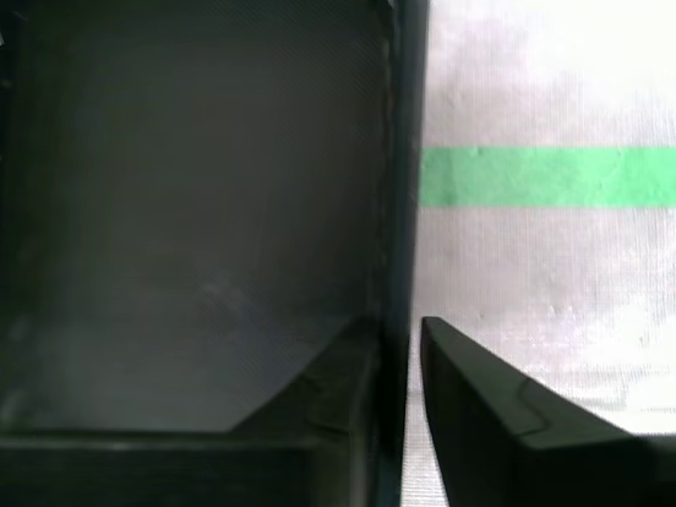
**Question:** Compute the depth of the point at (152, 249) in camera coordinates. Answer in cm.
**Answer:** 15.2 cm, roughly.

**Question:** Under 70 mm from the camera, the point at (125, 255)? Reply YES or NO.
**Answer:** NO

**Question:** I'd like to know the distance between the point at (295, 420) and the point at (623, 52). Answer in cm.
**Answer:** Somewhere around 15.5 cm.

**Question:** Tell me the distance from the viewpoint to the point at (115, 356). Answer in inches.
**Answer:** Its depth is about 6.0 in.

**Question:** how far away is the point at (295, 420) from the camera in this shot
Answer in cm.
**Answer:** Maybe 6.0 cm.

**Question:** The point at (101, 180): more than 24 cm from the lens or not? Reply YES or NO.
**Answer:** NO

